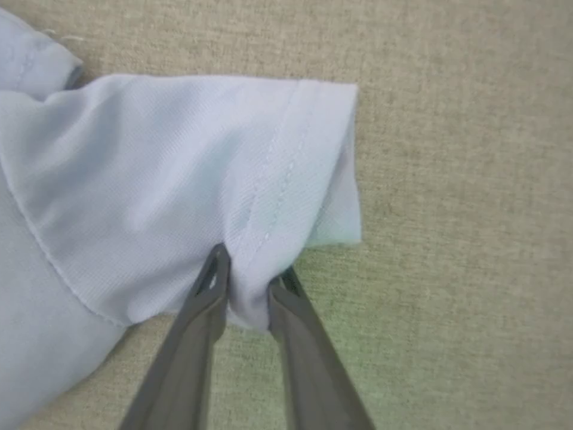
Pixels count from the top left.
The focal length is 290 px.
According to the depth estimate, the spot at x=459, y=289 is 11.3 centimetres from the camera.
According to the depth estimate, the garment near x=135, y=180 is 8.5 centimetres from the camera.
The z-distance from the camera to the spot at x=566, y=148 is 12.1 centimetres.
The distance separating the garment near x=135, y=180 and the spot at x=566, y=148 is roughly 15.7 centimetres.
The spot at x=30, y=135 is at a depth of 7.4 centimetres.
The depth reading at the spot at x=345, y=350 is 10.8 centimetres.
